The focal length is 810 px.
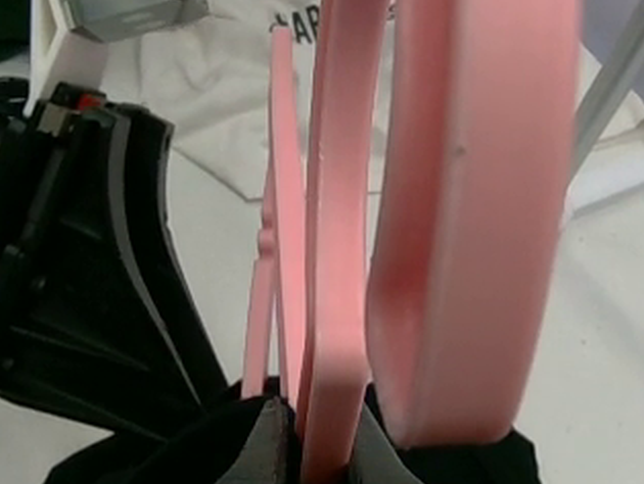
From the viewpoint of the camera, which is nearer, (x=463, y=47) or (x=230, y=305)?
(x=463, y=47)

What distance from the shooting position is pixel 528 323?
6.2cm

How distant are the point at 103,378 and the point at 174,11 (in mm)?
126

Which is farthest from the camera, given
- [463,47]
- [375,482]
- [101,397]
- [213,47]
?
[213,47]

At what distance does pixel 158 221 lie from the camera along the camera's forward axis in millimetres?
291

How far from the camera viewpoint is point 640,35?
0.488 m

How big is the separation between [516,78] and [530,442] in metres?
0.528

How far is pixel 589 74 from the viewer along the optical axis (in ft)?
2.480

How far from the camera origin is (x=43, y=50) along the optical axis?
0.861 feet

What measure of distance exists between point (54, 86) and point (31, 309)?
74 mm

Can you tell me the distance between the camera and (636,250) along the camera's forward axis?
0.658 metres

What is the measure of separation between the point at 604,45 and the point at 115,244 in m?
0.647

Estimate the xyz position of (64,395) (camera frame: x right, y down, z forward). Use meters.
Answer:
(-0.090, 0.053, 0.277)

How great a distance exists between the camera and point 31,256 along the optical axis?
0.262 meters

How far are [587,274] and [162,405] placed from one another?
1.455 feet

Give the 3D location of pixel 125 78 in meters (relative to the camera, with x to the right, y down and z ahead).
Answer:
(-0.157, -0.130, 0.657)

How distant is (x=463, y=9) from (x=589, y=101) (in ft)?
1.723

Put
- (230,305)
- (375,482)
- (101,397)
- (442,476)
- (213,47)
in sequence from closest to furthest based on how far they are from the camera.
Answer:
(375,482) < (101,397) < (442,476) < (230,305) < (213,47)

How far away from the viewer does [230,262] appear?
58.4 centimetres

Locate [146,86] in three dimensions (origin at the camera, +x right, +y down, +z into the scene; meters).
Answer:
(-0.139, -0.122, 0.650)

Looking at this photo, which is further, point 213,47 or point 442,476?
point 213,47

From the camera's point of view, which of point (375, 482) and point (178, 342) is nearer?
point (375, 482)

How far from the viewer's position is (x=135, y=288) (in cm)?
27.0
